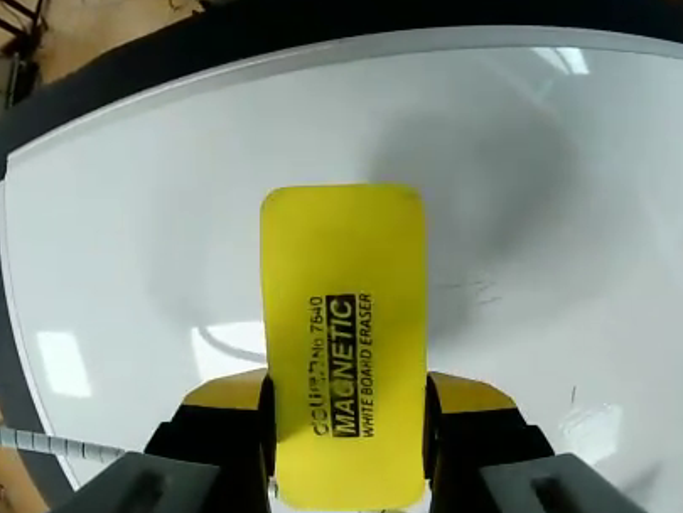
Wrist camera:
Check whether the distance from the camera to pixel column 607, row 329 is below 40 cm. Yes
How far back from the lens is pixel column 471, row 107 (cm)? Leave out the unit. 18.0
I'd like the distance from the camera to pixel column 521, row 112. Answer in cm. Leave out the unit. 17.8
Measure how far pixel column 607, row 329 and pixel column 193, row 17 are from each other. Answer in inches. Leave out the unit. 14.0
